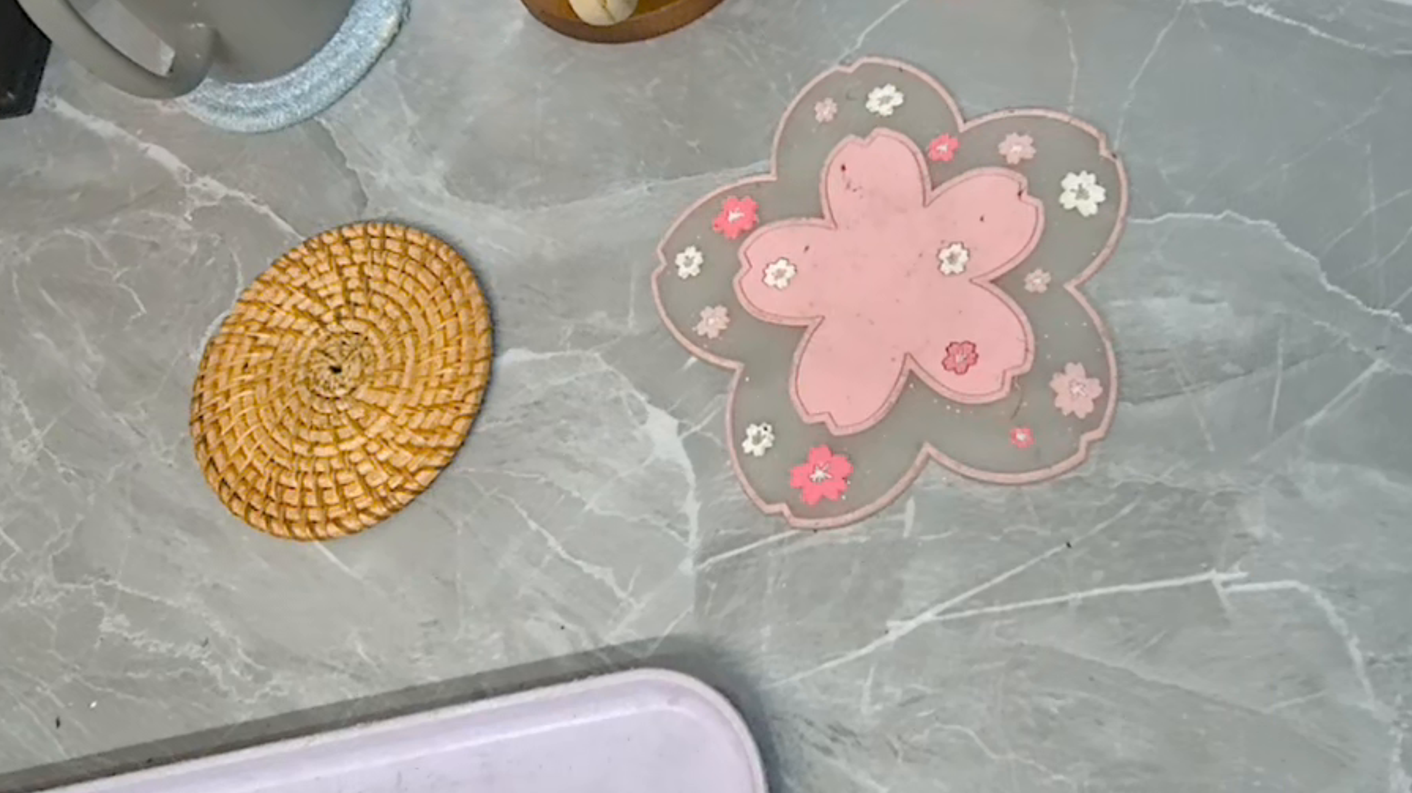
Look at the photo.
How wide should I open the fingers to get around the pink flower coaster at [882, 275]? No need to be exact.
15 cm
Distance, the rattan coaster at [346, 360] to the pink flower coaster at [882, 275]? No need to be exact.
18 cm
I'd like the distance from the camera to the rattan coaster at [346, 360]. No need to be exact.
36 cm
